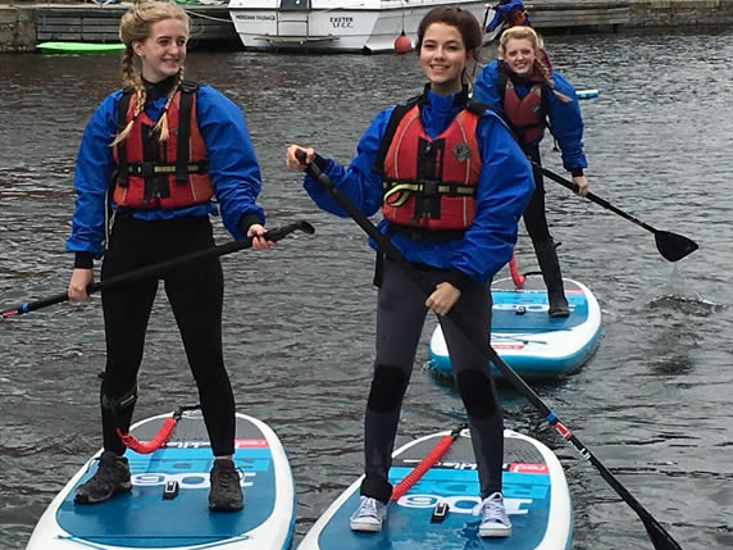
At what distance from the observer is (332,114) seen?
69.4 feet

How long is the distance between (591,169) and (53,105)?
8.76m

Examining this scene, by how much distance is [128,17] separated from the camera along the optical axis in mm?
5485

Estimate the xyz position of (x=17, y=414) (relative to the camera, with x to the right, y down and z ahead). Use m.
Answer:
(-1.69, 0.68, 7.69)

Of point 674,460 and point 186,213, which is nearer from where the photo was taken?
point 186,213

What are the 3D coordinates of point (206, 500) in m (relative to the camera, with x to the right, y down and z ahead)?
(-0.57, 0.81, 5.70)

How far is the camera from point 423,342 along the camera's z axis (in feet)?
29.9

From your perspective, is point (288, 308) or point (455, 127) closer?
point (455, 127)

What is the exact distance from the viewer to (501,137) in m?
5.26

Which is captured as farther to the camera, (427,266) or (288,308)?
(288,308)

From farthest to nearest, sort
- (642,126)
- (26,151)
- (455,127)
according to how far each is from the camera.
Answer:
(642,126)
(26,151)
(455,127)

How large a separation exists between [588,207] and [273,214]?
278 cm

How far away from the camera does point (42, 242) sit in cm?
1210

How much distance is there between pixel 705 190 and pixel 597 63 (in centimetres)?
1752

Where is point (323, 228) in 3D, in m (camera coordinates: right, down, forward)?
(-0.34, -0.37, 12.77)

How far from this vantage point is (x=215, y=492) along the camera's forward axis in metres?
5.62

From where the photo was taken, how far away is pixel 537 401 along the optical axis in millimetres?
5411

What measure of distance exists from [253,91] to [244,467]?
1882cm

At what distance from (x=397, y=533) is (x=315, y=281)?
5.38m

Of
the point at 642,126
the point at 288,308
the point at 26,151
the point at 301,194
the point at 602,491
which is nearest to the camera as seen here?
the point at 602,491

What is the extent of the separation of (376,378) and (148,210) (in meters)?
0.98

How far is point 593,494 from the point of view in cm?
666

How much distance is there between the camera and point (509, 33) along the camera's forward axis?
852 centimetres
